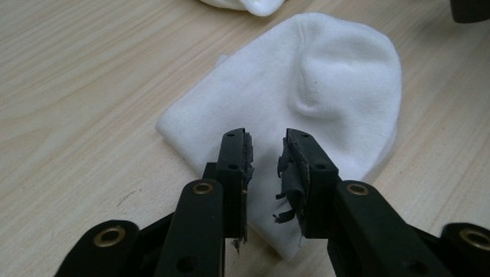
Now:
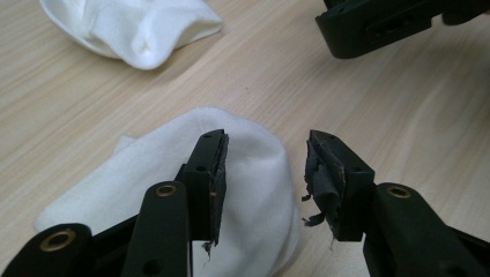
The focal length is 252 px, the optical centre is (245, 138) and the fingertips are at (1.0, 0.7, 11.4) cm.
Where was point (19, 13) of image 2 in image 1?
out of view
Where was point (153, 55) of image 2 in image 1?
[264, 5]
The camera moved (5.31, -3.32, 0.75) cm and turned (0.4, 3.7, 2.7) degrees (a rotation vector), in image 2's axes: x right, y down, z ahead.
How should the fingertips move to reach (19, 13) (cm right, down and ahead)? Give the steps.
Match in image 1: out of view, so can't triangulate
Estimated depth ≈ 17.9 cm
Right of the camera ≈ -16.2 cm
Down from the camera ≈ -9.0 cm
From the fingertips = (right, down, depth) - fingertips = (-16.2, -9.0, 17.9) - (1.0, 0.7, 11.4) = (-17.2, -9.7, 6.5) cm
If I closed now, would that point be between the fingertips? no
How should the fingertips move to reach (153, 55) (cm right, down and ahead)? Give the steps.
Match in image 1: (264, 5)
Lens distortion: small
Corrected for the turn = (264, 5) rotated by (-0.4, -3.7, -2.7) degrees = (241, 7)
Shift in x = 241 - 153 = 88 px
Pixels from centre = 241 - 245 = -4 px
Depth = (focal length * move right - pixels from centre * move ahead) / shift = (252 * 5.31 - (-4) * 0.75) / 88 = (1338.12 - (-3)) / 88 = 1341.12 / 88 = 15.2 cm
Right of the camera = (x - centre x) * depth / focal length = (153 - 245) * 15.2 / 252 = -5.5 cm
Down from the camera = (y - centre y) * depth / focal length = (55 - 138) * 15.2 / 252 = -5.0 cm
From the fingertips = (right, down, depth) - fingertips = (-5.5, -5.0, 15.2) - (1.0, 0.7, 11.4) = (-6.5, -5.7, 3.8) cm
If I closed now, would that point be between the fingertips? no
